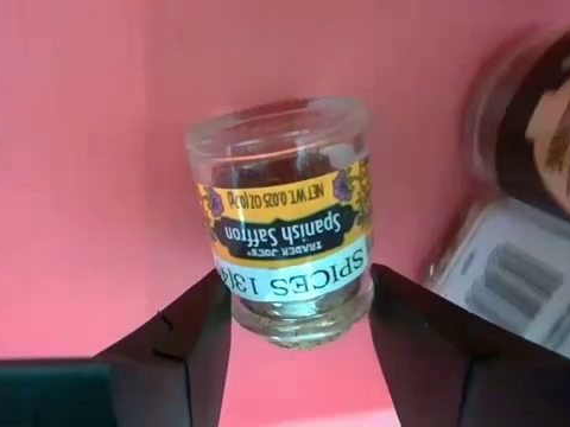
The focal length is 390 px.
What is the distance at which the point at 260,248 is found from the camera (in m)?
0.081

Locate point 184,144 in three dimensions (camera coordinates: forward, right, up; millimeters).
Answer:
(106, -28, 19)

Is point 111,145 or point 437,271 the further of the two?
point 437,271

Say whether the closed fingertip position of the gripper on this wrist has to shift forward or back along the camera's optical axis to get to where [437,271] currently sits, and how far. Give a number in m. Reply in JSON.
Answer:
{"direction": "forward", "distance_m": 0.031}

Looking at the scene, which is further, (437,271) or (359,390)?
(359,390)

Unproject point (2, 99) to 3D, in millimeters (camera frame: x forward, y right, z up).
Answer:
(89, -69, 28)

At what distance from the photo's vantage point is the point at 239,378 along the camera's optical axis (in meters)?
0.145

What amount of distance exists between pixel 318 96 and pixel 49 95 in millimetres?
72

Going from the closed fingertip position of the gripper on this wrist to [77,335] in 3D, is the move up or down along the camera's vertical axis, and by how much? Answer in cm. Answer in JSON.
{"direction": "down", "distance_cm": 2.0}

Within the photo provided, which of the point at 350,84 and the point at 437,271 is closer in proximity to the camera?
the point at 350,84

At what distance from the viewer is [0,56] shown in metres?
0.086

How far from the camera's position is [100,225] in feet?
0.354

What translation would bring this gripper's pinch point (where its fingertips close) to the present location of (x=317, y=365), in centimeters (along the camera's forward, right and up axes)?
(4.4, 0.9, -4.2)

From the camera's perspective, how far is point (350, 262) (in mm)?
87

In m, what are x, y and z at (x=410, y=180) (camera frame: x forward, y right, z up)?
(0.133, 0.042, 0.011)

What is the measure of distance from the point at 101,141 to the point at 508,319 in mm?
124

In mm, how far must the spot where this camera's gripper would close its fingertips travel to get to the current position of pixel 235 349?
48

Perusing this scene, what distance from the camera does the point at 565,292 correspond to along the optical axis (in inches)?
4.03

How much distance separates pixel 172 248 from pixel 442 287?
0.091 m

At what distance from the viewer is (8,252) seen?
0.339ft

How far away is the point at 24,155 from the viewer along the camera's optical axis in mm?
95

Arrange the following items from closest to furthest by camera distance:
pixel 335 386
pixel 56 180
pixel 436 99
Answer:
pixel 56 180
pixel 436 99
pixel 335 386

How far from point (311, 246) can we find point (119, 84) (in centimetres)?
6.4

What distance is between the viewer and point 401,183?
0.132m

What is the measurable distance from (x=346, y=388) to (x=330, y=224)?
0.110 m

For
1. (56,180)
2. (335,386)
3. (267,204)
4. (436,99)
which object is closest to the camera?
(267,204)
